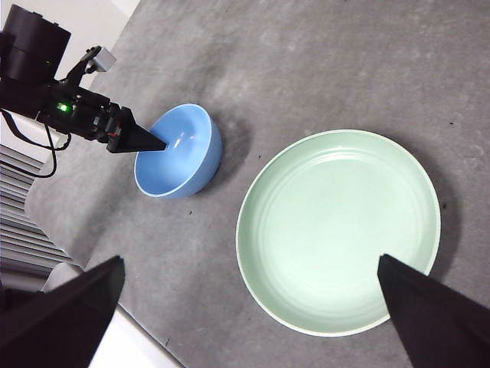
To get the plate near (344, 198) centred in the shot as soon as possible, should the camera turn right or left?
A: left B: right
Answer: B
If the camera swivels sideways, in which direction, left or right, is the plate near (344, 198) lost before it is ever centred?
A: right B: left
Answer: B
